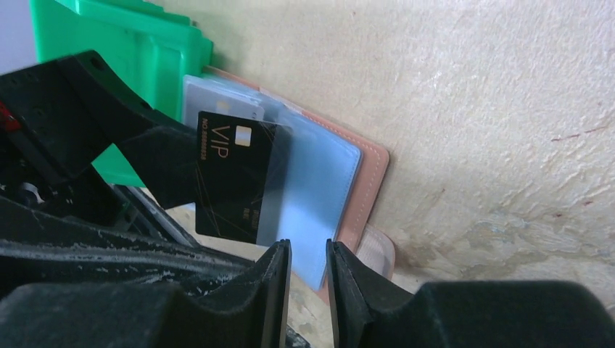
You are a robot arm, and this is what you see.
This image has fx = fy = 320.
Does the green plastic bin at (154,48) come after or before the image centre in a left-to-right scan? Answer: before
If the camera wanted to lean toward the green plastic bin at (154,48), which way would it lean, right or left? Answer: left
